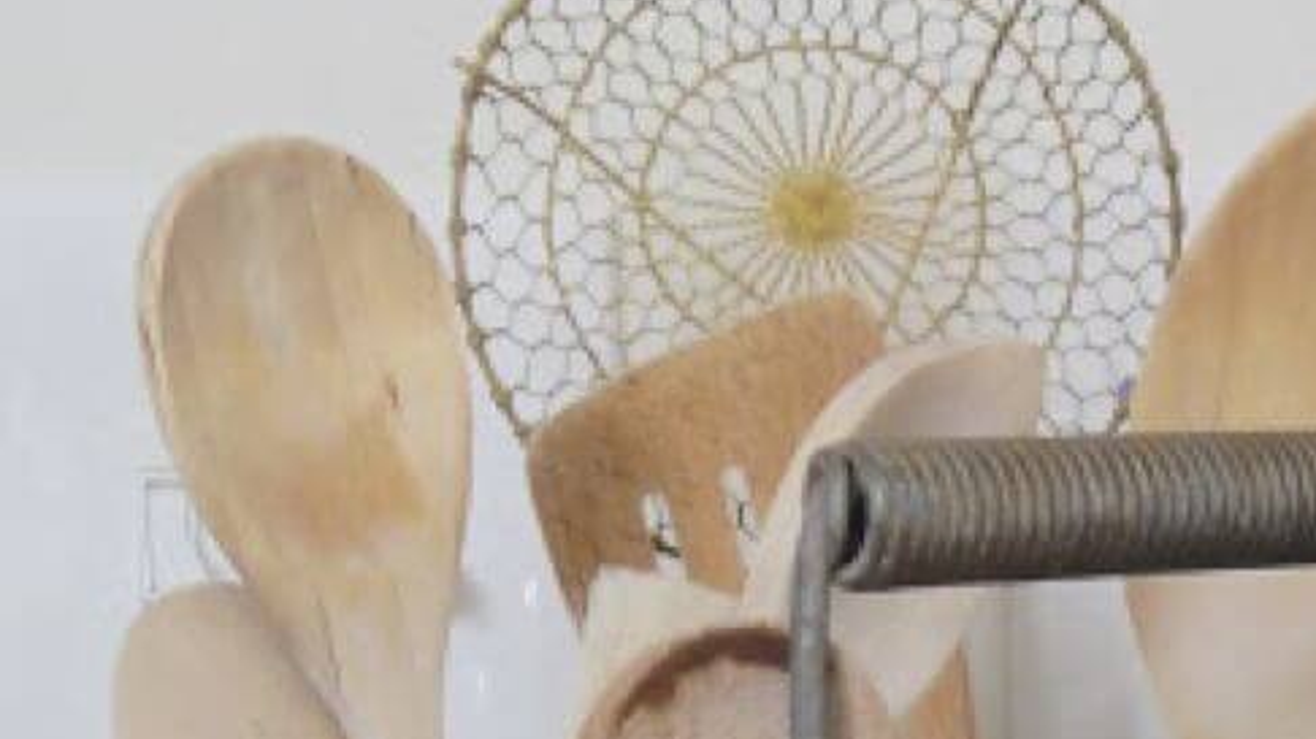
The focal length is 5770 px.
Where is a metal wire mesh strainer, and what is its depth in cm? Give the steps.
Pixel: (808, 144)
Opposite edges: (456, 144), (1171, 144)
Apparent size = 1171 - 456 = 715 px
True size ≈ 11.9 cm
Depth = focal length × true size / apparent size = 5770 × 11.9 / 715 = 96.0 cm
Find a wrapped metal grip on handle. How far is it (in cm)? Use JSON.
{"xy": [1230, 502], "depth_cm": 82.3}
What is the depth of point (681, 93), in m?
0.954
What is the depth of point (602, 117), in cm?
95.7
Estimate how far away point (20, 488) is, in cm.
93.9
